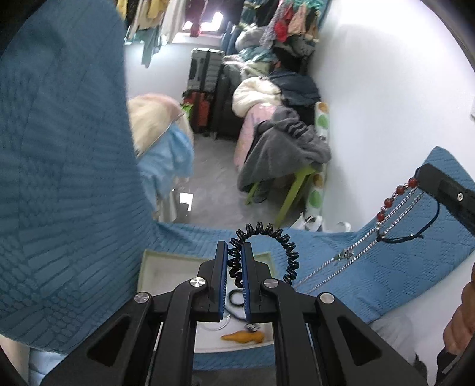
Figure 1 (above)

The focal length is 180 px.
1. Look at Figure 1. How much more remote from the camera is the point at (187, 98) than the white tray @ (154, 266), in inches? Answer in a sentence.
That's about 43.1 inches.
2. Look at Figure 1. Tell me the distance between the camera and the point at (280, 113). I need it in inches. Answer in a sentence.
The depth is 34.3 inches.
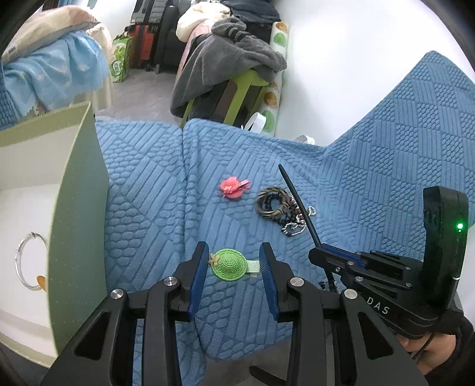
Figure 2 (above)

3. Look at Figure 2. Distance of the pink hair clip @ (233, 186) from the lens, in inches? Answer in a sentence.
The pink hair clip @ (233, 186) sits about 9.0 inches away.
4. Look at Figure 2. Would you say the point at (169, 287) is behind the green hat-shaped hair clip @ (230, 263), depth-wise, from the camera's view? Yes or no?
no
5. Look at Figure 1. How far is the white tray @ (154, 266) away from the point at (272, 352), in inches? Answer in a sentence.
I'd say 12.6 inches.
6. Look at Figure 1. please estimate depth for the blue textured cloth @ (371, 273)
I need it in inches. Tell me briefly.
Close to 18.6 inches.
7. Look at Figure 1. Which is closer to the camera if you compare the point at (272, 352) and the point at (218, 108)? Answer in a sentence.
The point at (272, 352) is the nearer one.
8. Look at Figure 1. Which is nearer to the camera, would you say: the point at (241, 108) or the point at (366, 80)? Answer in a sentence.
The point at (366, 80) is nearer the lens.
